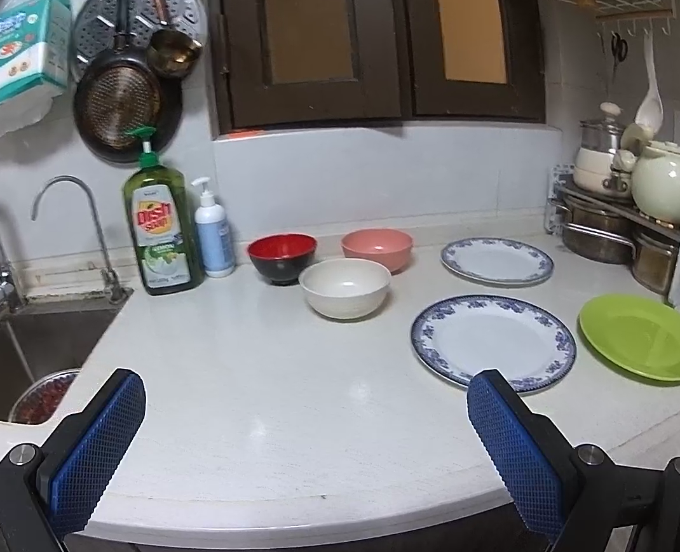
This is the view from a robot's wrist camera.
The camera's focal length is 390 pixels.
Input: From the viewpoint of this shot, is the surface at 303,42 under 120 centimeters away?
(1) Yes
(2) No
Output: (1) Yes
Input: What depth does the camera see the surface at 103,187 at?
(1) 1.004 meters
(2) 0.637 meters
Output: (2) 0.637 meters
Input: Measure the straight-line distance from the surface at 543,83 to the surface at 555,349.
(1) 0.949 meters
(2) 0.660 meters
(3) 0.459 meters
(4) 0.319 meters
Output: (2) 0.660 meters
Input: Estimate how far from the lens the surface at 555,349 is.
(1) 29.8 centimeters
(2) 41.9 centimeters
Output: (2) 41.9 centimeters
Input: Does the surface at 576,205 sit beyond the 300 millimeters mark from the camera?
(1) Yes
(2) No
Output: (1) Yes
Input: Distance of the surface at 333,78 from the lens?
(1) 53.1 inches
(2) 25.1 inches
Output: (2) 25.1 inches
